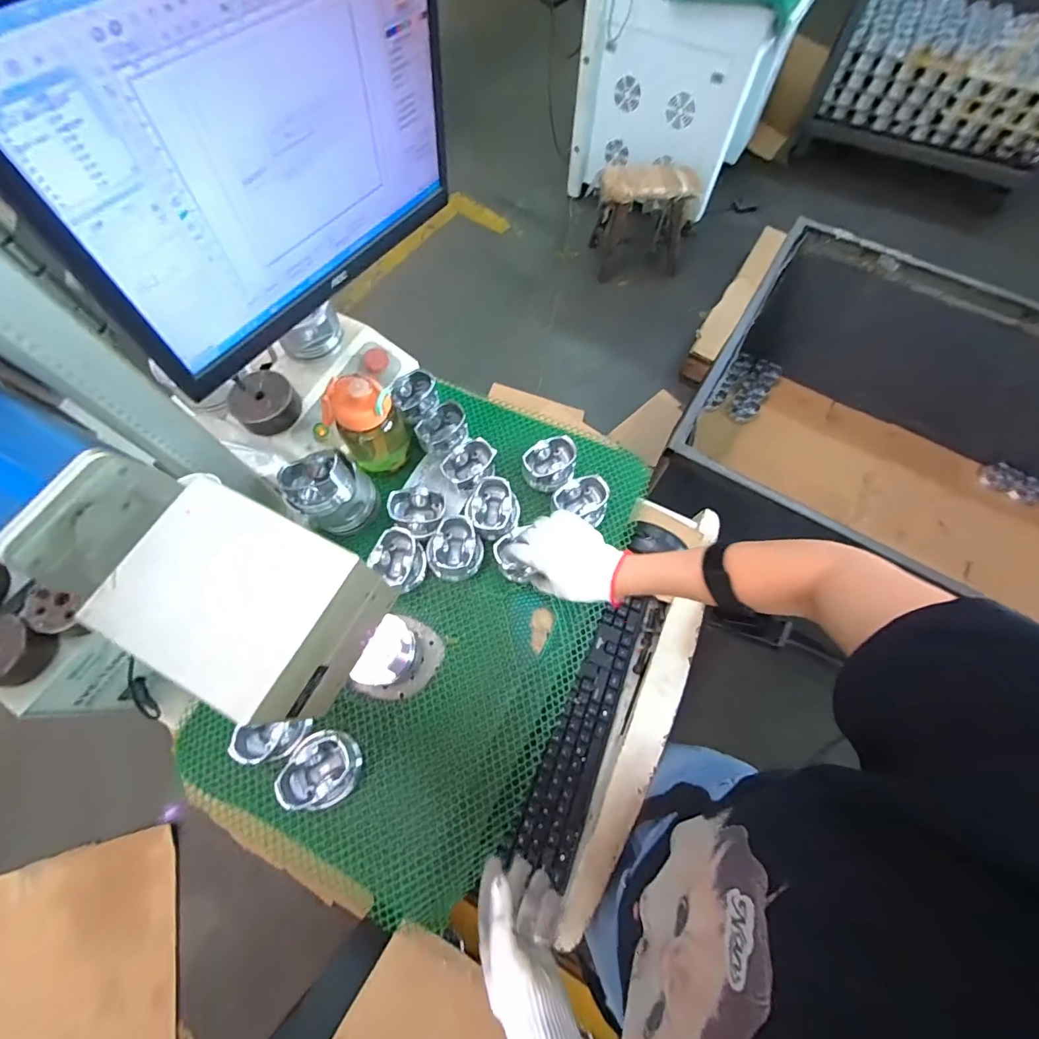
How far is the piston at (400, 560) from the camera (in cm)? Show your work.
Edge pixels: (378, 539), (423, 580)
Real size ≈ 8.7 cm
Size in the image = √((423 - 378)² + (580 - 539)²) = 61 px
Focal length ≈ 450 px
Distance = focal length · real size / size in the image = 450 · 8.7 / 61 = 64.2 cm
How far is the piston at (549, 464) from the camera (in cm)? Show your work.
Edge pixels: (549, 437), (549, 494)
Real size ≈ 9.0 cm
Size in the image = 494 - 437 = 57 px
Distance = focal length · real size / size in the image = 450 · 9.0 / 57 = 71.1 cm
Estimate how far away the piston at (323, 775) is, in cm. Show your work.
Edge pixels: (276, 776), (361, 776)
Real size ≈ 10.1 cm
Size in the image = 361 - 276 = 85 px
Distance = focal length · real size / size in the image = 450 · 10.1 / 85 = 53.5 cm
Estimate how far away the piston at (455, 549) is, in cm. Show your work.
Edge pixels: (455, 515), (455, 582)
Real size ≈ 9.6 cm
Size in the image = 582 - 515 = 67 px
Distance = focal length · real size / size in the image = 450 · 9.6 / 67 = 64.5 cm
